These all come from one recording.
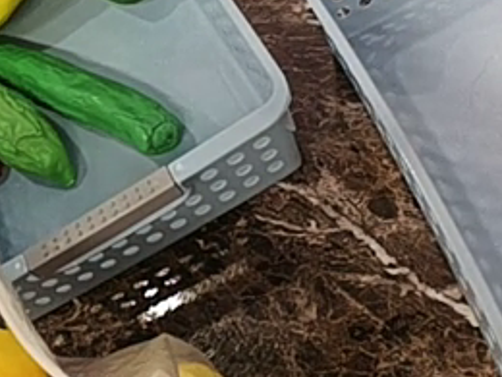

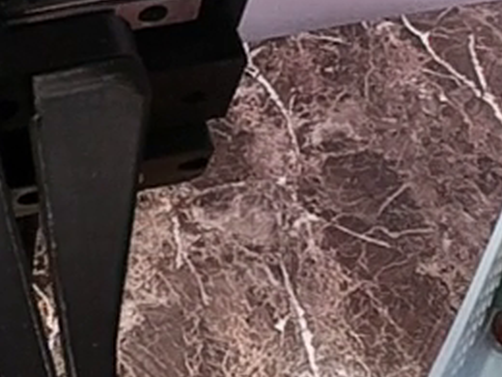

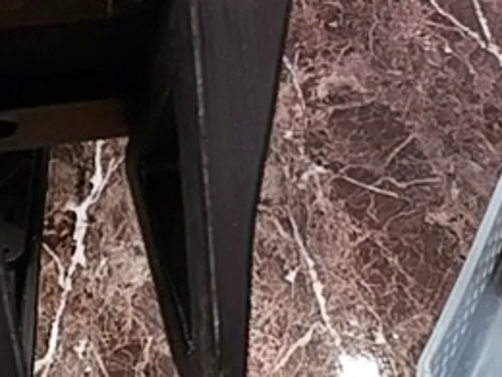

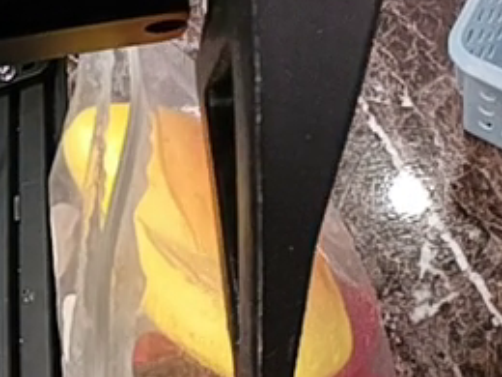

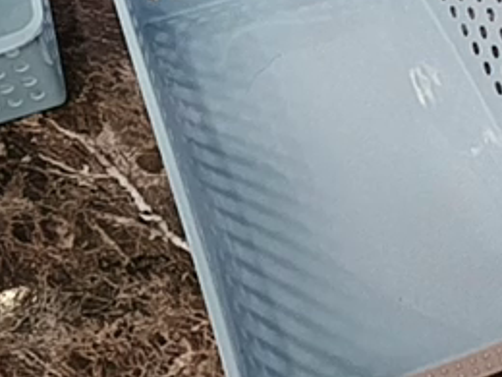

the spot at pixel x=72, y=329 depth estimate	0.34m
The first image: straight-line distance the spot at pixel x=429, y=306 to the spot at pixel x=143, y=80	0.22m
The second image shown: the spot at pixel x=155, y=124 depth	0.15m
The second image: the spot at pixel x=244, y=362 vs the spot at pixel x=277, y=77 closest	the spot at pixel x=244, y=362
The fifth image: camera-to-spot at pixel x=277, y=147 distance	0.38m
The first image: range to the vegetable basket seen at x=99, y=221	0.29m
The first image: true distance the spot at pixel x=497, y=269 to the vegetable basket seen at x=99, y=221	0.19m
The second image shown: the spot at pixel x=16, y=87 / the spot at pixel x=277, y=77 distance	0.50m
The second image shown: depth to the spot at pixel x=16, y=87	0.10m
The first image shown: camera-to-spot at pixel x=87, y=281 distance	0.35m
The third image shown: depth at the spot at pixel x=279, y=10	0.11m
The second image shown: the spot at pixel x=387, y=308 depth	0.42m
